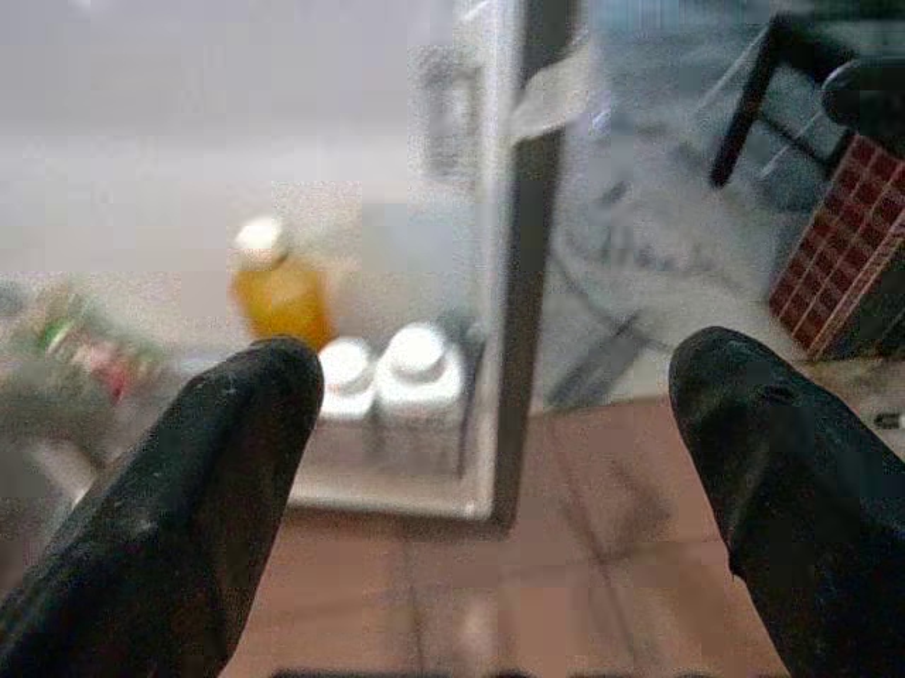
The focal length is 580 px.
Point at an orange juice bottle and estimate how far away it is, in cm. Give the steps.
Location: (277, 290)
Opposite edges: (233, 292), (320, 278)
Apparent size = sqrt((320 - 233)^2 + (292 - 278)^2) = 88 px
Actual size ≈ 6.1 cm
Distance = focal length * actual size / apparent size = 580 * 6.1 / 88 = 40.2 cm
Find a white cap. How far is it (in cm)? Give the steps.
Location: (262, 243)
Opposite edges: (239, 252), (286, 232)
Apparent size = sqrt((286 - 239)^2 + (252 - 232)^2) = 51 px
Actual size ≈ 3.4 cm
Distance = focal length * actual size / apparent size = 580 * 3.4 / 51 = 38.7 cm
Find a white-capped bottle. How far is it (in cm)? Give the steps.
Location: (419, 377)
Opposite edges: (376, 397), (463, 397)
Apparent size = 463 - 376 = 87 px
Actual size ≈ 6.4 cm
Distance = focal length * actual size / apparent size = 580 * 6.4 / 87 = 42.7 cm
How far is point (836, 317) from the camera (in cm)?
99.2
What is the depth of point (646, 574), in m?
0.852
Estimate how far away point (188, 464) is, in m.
0.063
